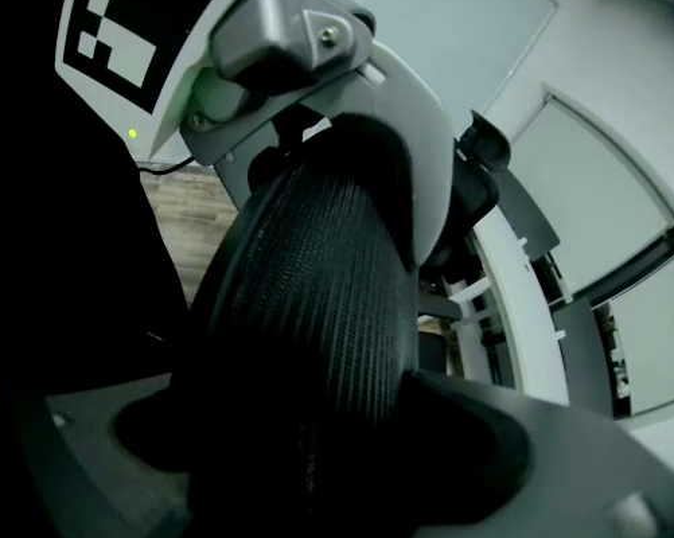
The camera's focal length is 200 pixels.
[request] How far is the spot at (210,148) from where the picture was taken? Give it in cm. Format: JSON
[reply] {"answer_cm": 9.7}
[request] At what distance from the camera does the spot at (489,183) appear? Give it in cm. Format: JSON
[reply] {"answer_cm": 71.3}
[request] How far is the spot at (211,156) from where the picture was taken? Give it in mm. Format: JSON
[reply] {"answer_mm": 100}
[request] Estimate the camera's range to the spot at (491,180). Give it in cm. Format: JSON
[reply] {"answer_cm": 71.0}
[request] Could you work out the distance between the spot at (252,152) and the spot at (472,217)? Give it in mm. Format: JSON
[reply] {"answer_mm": 1015}
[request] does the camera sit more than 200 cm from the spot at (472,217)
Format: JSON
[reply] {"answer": false}
